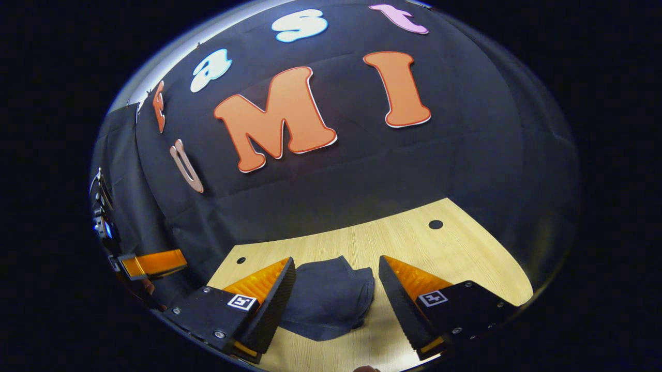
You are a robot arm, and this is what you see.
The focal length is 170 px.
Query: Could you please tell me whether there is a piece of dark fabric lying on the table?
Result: Yes, there is a piece of dark fabric on the table.
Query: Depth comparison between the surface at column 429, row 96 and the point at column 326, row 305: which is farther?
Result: the surface at column 429, row 96
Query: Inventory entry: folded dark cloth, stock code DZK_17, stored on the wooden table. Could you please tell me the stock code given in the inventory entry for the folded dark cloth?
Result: DZK_17
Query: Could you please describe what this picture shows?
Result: A fisheye view shows a gripper with two orange and black jaws over a piece of dark folded fabric on a pale wooden table, with colourful letters on a black cloth backdrop behind it.
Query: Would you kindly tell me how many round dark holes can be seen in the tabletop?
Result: Two round dark holes can be seen in the tabletop.
